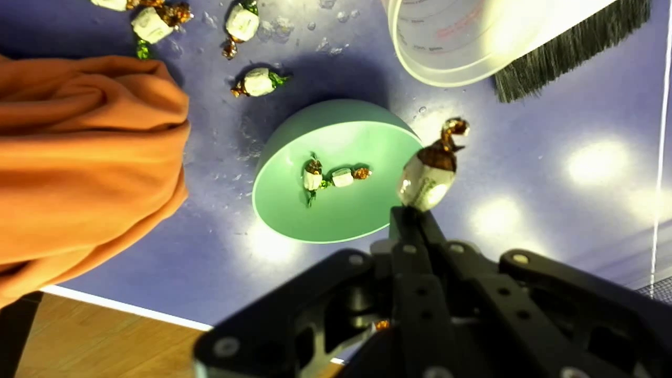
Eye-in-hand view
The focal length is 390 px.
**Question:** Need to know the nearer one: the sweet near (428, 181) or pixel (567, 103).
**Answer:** The sweet near (428, 181)

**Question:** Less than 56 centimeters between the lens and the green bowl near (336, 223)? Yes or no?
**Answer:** Yes

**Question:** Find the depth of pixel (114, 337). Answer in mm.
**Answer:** Approx. 2350 millimeters

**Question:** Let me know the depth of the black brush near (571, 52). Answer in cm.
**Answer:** Approx. 37.1 centimeters

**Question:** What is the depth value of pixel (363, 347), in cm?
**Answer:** Approx. 8.8 centimeters

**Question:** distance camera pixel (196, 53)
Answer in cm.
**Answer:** Approx. 30.2 centimeters

